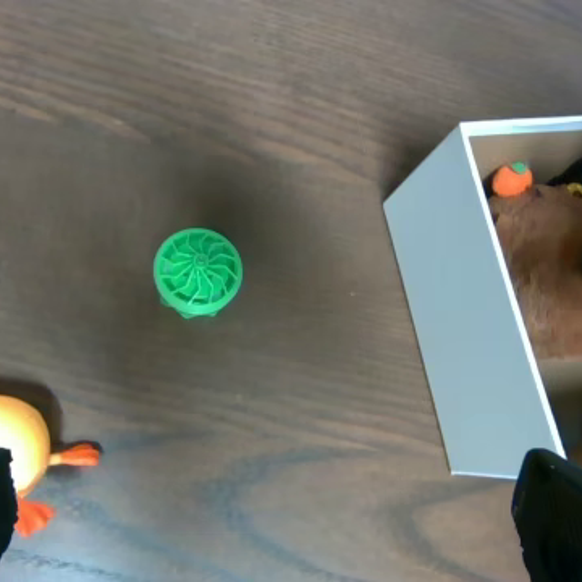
Prompt: jaws right of the green round toy at (x=198, y=267)? Return a boolean.
Response: True

Prompt: Assess: does a 39 cm forward motion of the gripper leave the fingertips short of the green round toy at (x=198, y=267)? Return a boolean.
Response: False

